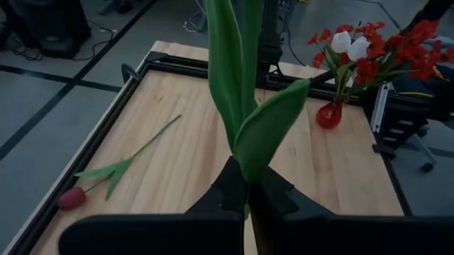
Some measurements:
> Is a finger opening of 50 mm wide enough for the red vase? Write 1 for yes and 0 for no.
0
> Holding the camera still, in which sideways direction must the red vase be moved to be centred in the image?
left
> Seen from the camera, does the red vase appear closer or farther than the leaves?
farther
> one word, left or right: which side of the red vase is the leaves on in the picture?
left
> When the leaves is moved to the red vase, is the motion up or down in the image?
up
